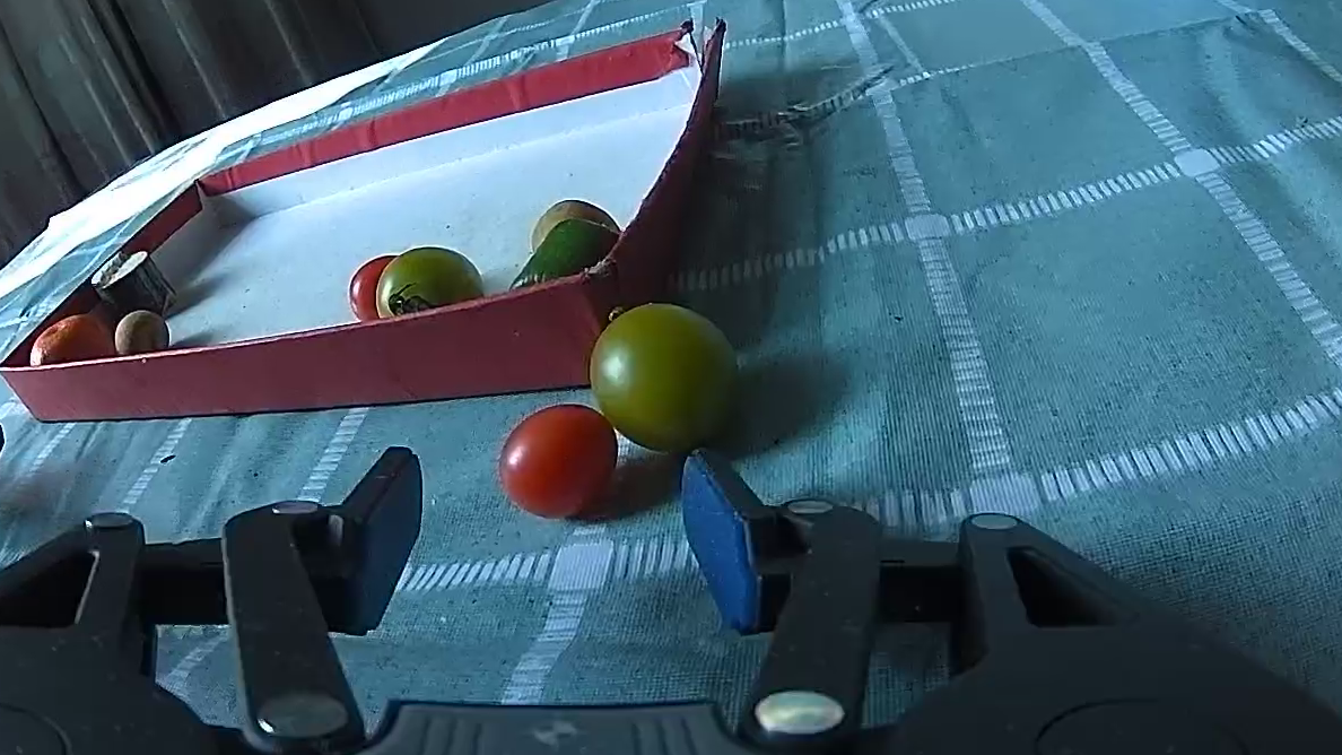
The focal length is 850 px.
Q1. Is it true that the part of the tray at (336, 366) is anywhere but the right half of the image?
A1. yes

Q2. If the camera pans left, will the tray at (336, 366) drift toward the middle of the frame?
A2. yes

